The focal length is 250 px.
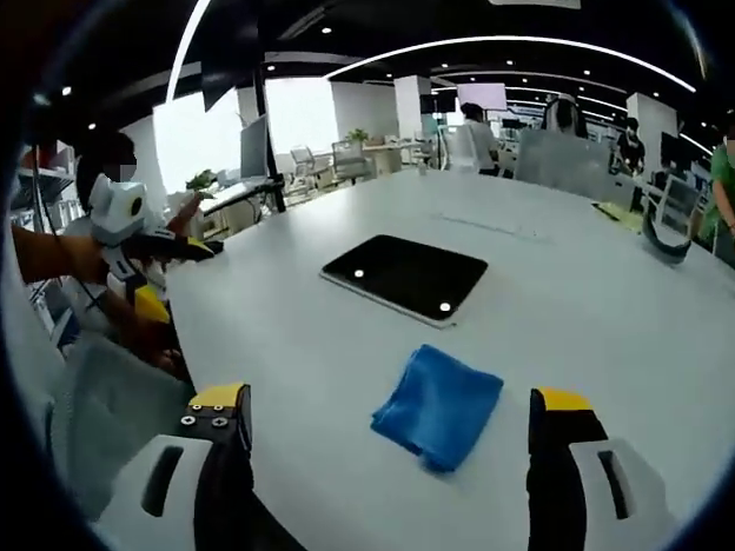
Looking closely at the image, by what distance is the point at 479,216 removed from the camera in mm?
559

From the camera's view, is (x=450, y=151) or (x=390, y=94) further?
(x=390, y=94)

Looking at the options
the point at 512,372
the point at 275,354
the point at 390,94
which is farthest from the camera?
the point at 390,94

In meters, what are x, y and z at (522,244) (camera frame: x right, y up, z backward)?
(0.303, 0.062, -0.419)

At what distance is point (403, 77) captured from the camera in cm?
495.1

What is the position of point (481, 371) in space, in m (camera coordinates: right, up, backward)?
(0.114, -0.097, -0.218)

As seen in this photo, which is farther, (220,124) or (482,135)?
(220,124)

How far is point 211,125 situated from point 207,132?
0.153 m

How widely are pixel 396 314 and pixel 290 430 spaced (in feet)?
0.613

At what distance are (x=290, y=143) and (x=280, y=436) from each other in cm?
536.7

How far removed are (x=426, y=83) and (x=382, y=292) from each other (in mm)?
7110

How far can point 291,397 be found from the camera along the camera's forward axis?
8.76 inches

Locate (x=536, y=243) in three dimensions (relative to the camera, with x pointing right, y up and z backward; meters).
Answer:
(0.342, 0.067, -0.418)

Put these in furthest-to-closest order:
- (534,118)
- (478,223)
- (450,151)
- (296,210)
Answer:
(534,118)
(450,151)
(296,210)
(478,223)

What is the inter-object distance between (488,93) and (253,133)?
111.77 inches

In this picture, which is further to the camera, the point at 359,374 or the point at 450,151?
the point at 450,151

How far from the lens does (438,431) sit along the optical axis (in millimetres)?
159

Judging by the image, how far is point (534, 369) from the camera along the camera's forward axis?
20.3 cm

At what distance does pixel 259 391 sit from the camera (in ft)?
0.754

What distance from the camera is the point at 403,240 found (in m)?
0.475

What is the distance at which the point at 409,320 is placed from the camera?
29.8cm

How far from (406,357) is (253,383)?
174 millimetres

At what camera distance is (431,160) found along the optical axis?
4387mm
